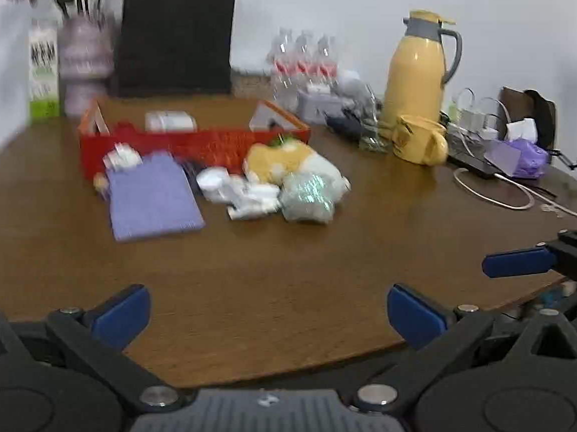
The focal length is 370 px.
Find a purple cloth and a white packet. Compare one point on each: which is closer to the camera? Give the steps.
Purple cloth: pixel (152, 202), depth ≈ 40.5 cm
White packet: pixel (170, 121), depth ≈ 63.0 cm
Comparison: 40.5 < 63.0
Closer: purple cloth
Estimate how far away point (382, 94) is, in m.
1.073
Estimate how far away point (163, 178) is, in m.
0.436
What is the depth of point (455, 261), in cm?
39.1
